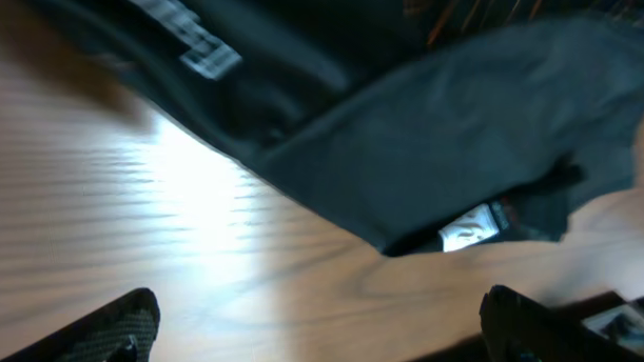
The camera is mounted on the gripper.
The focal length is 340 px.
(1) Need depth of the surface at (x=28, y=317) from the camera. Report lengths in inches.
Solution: 5.6 in.
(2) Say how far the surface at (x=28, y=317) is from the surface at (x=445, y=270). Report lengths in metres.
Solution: 0.244 m.
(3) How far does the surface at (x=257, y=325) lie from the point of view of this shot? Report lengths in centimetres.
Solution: 20.9 cm.
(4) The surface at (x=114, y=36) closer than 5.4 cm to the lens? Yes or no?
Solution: No.
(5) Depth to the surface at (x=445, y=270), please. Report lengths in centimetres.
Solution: 25.4 cm.
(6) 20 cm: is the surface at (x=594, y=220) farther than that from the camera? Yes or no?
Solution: Yes.
